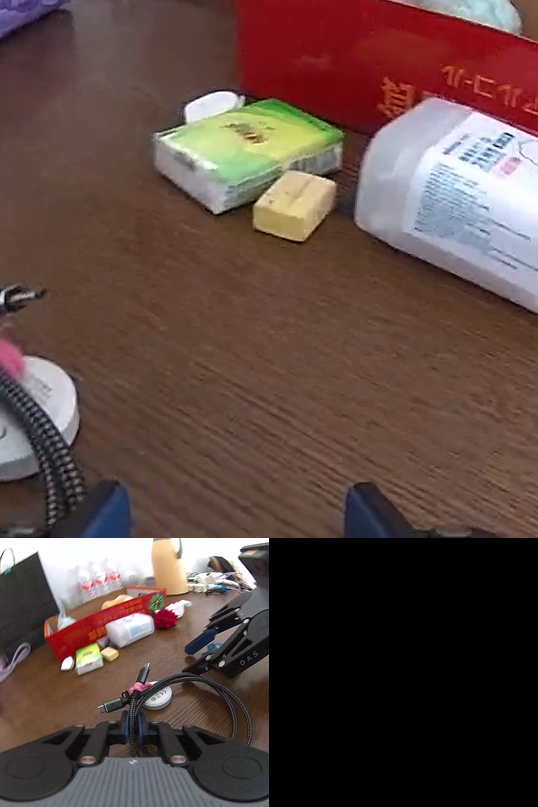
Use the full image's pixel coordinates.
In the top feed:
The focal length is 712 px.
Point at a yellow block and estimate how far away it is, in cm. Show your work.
Location: (296, 206)
Edges: (260, 196), (327, 215)
Size in the image = √((327 - 260)² + (215 - 196)²) = 70 px
Physical size ≈ 2.6 cm
Distance = focal length × physical size / size in the image = 712 × 2.6 / 70 = 26.4 cm
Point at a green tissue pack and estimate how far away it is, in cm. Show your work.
Location: (246, 149)
Edges: (169, 179), (334, 127)
Size in the image = √((334 - 169)² + (179 - 127)²) = 173 px
Physical size ≈ 7.3 cm
Distance = focal length × physical size / size in the image = 712 × 7.3 / 173 = 30.0 cm
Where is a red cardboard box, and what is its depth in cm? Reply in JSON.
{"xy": [523, 91], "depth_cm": 26.2}
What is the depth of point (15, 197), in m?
0.291
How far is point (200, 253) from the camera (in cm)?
25.9
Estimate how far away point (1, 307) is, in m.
0.173
